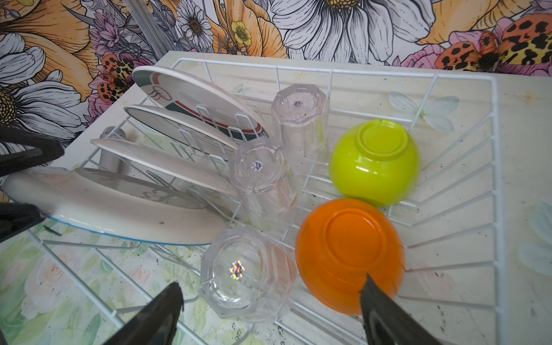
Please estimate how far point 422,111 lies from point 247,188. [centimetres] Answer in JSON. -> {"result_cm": 33.0}
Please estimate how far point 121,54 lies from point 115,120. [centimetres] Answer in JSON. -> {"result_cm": 24.3}
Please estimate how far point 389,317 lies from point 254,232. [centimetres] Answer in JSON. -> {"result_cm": 11.6}
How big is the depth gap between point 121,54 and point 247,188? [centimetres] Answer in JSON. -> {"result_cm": 41.8}
